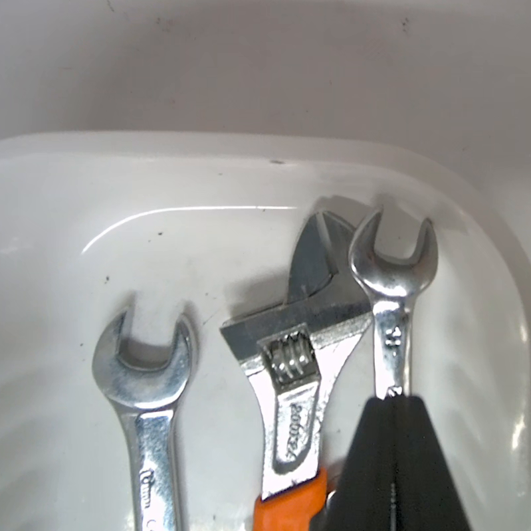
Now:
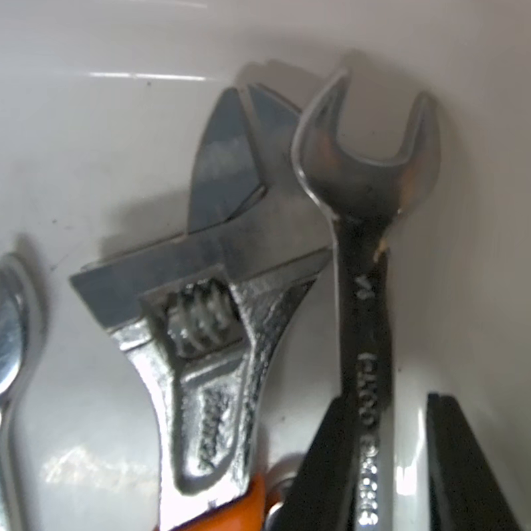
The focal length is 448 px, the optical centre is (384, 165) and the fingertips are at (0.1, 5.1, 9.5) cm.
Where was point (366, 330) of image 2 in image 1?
[392, 369]
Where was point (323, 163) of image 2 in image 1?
[366, 262]
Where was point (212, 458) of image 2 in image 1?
[295, 450]
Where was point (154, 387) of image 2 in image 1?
[263, 400]
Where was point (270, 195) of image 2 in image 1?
[334, 280]
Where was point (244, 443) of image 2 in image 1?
[314, 443]
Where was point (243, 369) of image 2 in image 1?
[315, 392]
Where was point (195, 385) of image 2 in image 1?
[286, 400]
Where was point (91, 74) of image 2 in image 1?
[232, 207]
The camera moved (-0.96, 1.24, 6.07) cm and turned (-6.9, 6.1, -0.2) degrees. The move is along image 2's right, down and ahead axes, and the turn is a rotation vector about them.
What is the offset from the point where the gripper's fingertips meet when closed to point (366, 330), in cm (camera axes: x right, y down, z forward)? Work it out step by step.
Match in image 1: (392, 369)
Lens distortion: small, but non-square pixels can throw off triangulation
Estimated depth ≈ 10.0 cm
Right of the camera ≈ -0.4 cm
Down from the camera ≈ 3.4 cm
From the fingertips = (right, down, depth) - fingertips = (-0.4, 3.4, 10.0) - (0.1, 5.1, 9.5) = (-0.5, -1.7, 0.5) cm
Would the fingertips close on that exact spot? maybe
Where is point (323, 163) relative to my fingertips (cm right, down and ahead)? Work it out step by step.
Match in image 1: (366, 262)
Lens distortion: small, but non-square pixels can throw off triangulation
Estimated depth ≈ 9.8 cm
Right of the camera = (x - centre x) * depth / focal length = (323 - 384) * 9.8 / 448 = -1.3 cm
Down from the camera = (y - centre y) * depth / focal length = (163 - 165) * 9.8 / 448 = 0.0 cm
From the fingertips = (right, down, depth) - fingertips = (-1.3, 0.0, 9.8) - (0.1, 5.1, 9.5) = (-1.4, -5.1, 0.3) cm
Would the fingertips close on that exact spot? no
